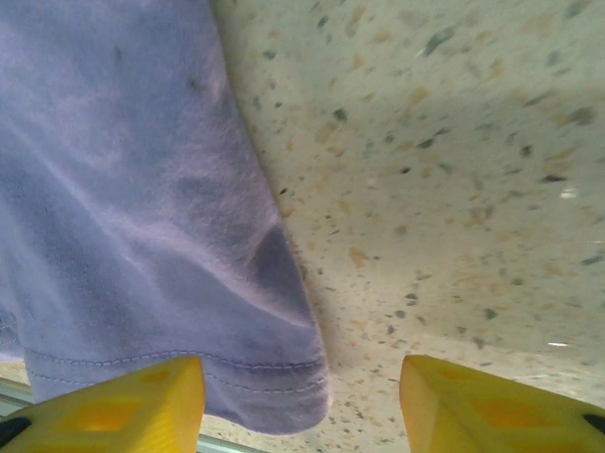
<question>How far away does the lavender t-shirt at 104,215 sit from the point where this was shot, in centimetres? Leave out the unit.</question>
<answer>9.7</answer>
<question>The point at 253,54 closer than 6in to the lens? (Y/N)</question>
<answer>Y</answer>
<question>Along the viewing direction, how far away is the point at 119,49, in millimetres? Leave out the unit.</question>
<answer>71</answer>
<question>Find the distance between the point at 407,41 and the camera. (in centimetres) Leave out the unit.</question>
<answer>6.7</answer>
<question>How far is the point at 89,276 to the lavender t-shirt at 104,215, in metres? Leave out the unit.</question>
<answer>0.030</answer>
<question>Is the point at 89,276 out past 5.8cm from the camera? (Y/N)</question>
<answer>Y</answer>
